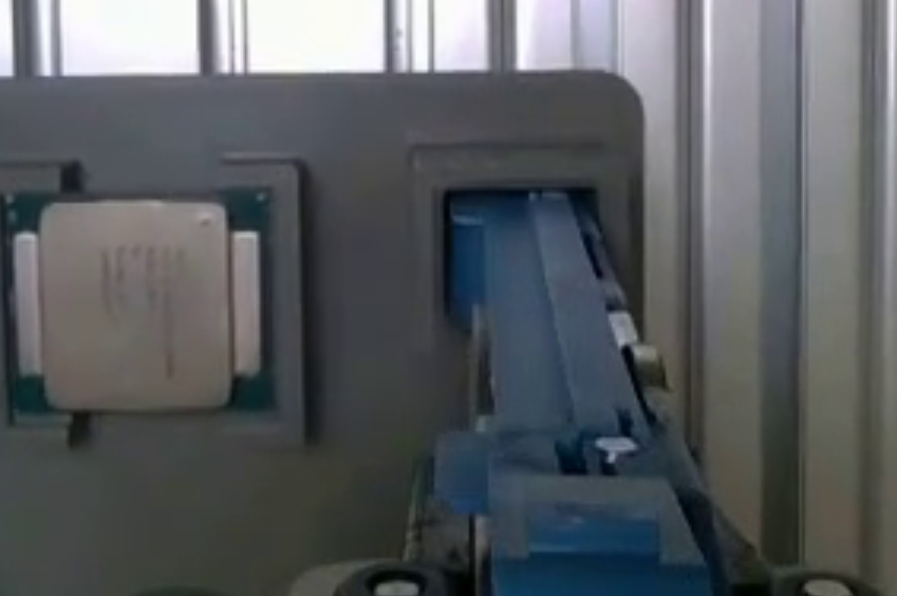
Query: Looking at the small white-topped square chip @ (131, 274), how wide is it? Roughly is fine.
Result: 4 centimetres
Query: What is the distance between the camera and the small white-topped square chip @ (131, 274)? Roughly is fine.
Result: 23 centimetres
